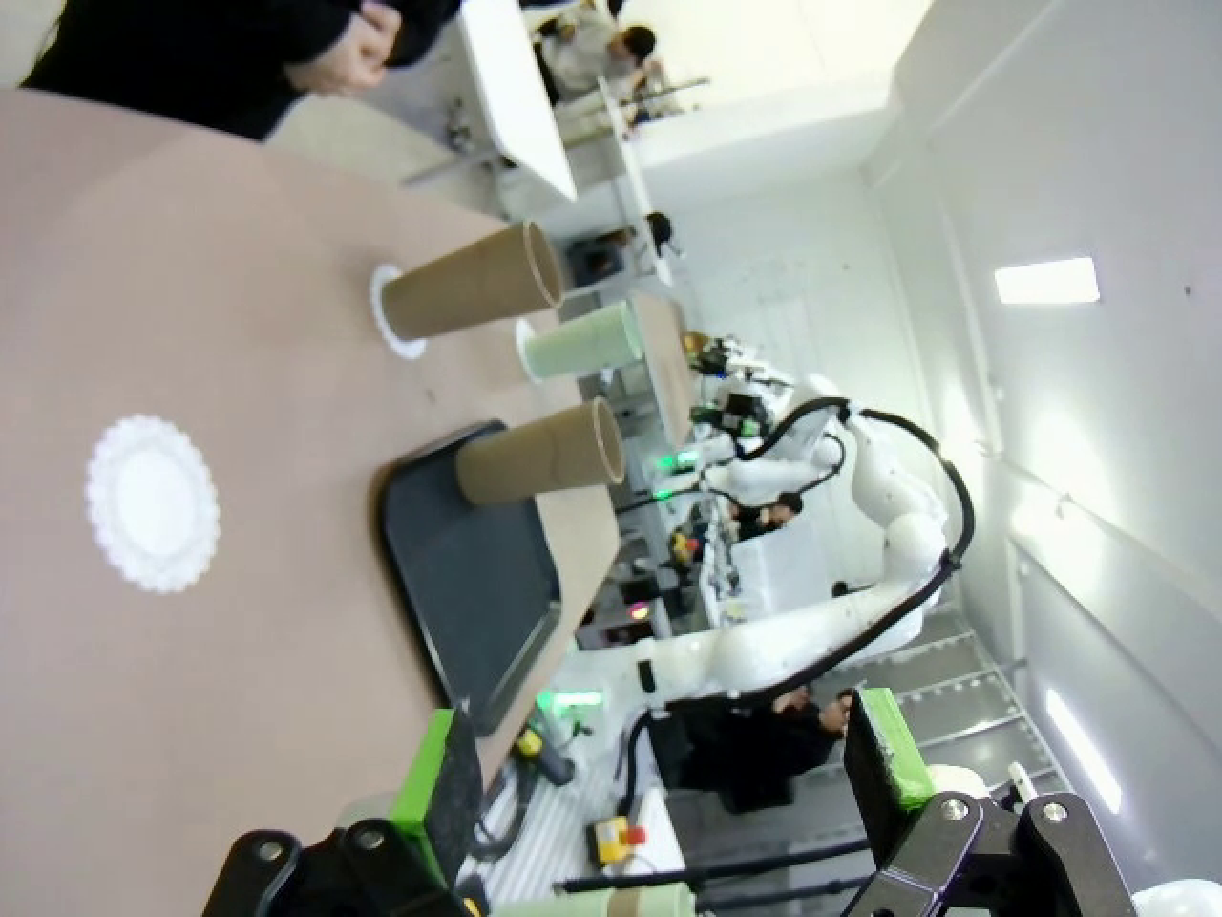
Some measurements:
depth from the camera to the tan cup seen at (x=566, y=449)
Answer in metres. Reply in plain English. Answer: The distance from the camera to the tan cup seen at (x=566, y=449) is 0.663 m.
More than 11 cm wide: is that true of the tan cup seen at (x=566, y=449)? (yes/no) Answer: No
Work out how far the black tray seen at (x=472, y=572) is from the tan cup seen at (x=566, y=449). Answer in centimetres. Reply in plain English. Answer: The 3D distance between the black tray seen at (x=472, y=572) and the tan cup seen at (x=566, y=449) comes to 15.6 cm.
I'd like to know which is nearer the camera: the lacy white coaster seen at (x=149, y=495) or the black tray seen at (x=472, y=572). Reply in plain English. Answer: From the camera's viewpoint, the closer of the lacy white coaster seen at (x=149, y=495) and the black tray seen at (x=472, y=572) is the lacy white coaster.
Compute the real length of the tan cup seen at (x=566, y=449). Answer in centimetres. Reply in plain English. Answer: From one end to the other, the tan cup seen at (x=566, y=449) is roughly 17.0 cm.
